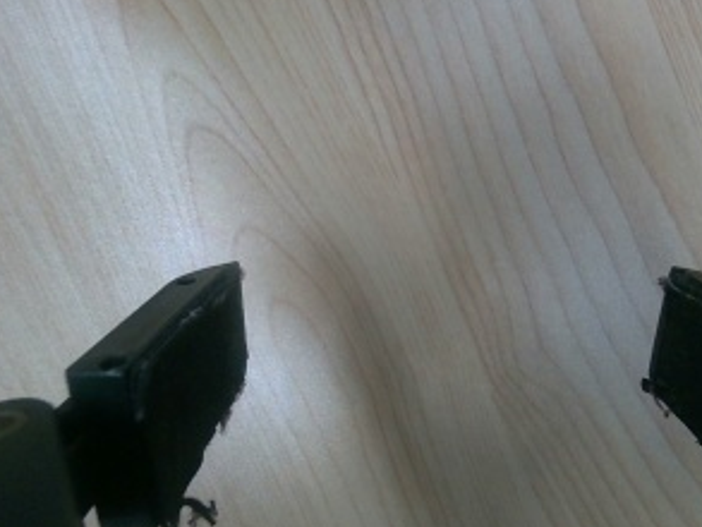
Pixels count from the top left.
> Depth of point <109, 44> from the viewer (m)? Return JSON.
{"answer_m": 0.142}
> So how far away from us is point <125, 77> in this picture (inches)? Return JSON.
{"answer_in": 5.6}
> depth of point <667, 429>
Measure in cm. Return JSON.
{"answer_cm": 15.0}
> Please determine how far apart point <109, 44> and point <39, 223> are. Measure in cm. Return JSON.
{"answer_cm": 5.1}
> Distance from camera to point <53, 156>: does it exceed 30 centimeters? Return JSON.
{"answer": false}
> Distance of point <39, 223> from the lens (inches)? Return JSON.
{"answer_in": 5.7}
